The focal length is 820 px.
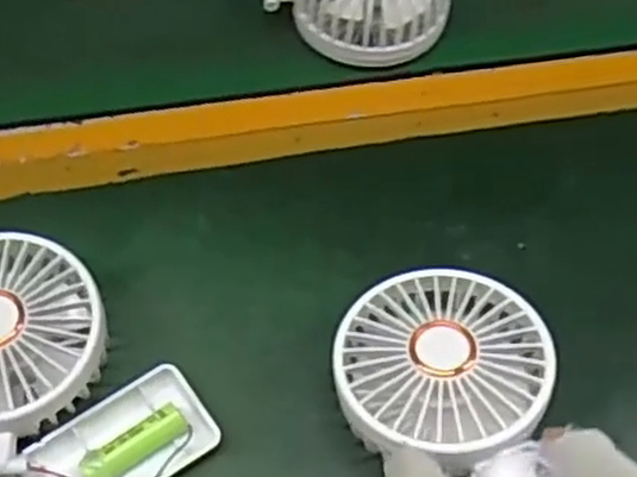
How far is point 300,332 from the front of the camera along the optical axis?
395 millimetres

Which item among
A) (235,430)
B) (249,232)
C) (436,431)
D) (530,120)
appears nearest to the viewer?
(436,431)

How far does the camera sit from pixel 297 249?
1.380 ft

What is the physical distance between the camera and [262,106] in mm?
456

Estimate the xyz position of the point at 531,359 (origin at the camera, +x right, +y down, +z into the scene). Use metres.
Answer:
(0.086, 0.050, 0.336)

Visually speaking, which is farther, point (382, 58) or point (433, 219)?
point (382, 58)

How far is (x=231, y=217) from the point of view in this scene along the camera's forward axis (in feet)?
1.40

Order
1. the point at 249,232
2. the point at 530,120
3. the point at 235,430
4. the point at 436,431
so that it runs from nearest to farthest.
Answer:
the point at 436,431, the point at 235,430, the point at 249,232, the point at 530,120

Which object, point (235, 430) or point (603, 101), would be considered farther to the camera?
point (603, 101)

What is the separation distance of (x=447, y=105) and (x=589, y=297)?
0.13 meters

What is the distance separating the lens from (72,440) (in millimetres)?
346

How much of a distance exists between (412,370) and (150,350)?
121 millimetres

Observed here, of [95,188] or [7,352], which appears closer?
[7,352]

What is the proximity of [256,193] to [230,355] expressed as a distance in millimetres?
96

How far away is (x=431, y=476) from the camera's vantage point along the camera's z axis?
0.30 m

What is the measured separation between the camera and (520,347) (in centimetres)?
34.0

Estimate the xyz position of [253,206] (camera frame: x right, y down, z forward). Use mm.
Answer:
(-35, -16, 432)

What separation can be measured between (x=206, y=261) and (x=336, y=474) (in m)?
0.12

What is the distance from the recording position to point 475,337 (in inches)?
13.42

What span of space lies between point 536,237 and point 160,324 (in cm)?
19.4

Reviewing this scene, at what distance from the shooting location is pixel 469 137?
0.46 meters

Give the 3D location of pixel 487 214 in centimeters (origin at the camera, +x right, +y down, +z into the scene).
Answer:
(8.7, -1.1, 43.5)

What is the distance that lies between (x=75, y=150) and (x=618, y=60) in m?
0.30
